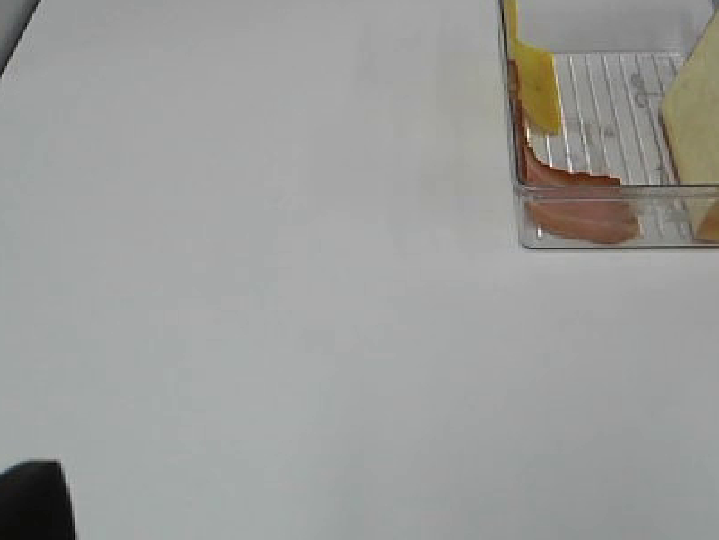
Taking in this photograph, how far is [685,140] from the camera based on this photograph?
0.49 metres

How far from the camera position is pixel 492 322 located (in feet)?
1.44

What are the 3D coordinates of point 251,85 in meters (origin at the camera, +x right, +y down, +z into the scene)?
(-0.068, -0.117, 0.572)

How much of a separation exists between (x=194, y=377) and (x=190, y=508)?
6.7 cm

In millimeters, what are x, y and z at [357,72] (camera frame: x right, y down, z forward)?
(-1, -127, 576)

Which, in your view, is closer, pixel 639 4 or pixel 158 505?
pixel 158 505

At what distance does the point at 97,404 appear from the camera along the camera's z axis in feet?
1.38

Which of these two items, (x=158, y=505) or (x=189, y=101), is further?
(x=189, y=101)

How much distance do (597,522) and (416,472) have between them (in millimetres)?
80

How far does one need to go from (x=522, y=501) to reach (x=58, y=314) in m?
0.25

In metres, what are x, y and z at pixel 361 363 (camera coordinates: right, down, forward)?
(0.001, 0.045, 0.427)

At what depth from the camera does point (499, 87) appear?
1.841ft

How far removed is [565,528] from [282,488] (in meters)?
0.12

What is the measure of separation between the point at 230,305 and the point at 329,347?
58mm

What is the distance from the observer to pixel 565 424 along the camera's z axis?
0.40 metres

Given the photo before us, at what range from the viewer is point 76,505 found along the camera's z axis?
1.269ft

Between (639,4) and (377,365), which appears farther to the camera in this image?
(639,4)

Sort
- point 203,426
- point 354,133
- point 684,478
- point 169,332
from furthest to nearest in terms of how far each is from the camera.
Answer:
point 354,133 > point 169,332 > point 203,426 > point 684,478

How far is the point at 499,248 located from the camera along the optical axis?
1.548ft

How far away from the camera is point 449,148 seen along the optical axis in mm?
526

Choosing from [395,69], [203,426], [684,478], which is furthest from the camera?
[395,69]

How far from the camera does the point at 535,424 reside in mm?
399

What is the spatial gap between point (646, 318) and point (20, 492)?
1.232 ft
